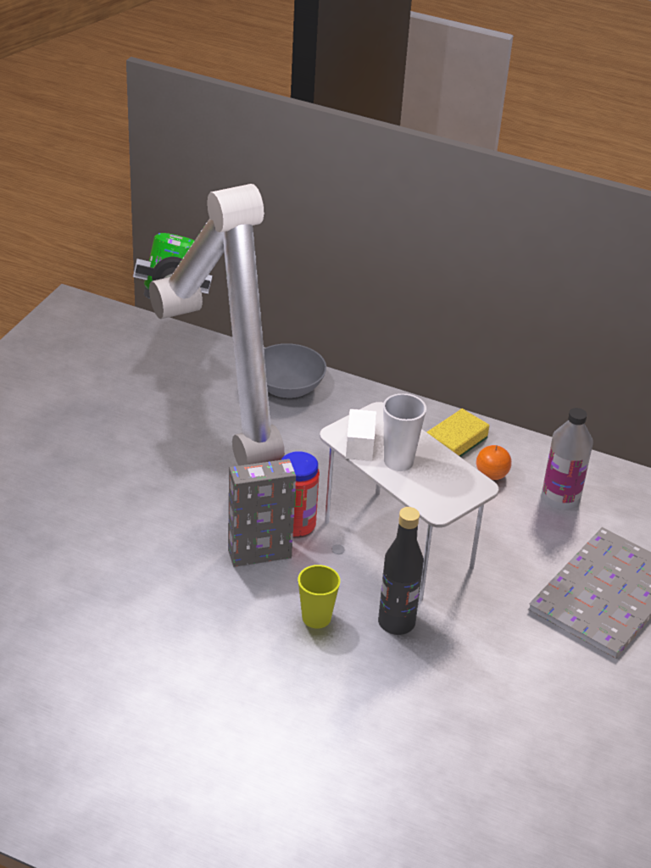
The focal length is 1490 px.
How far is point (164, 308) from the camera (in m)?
2.393
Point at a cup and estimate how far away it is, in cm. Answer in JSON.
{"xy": [318, 594], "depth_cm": 227.5}
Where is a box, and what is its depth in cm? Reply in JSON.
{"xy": [360, 435], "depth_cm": 234.3}
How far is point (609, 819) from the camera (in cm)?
208.5
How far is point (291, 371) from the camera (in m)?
2.836
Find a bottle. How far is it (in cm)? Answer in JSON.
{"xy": [568, 462], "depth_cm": 251.4}
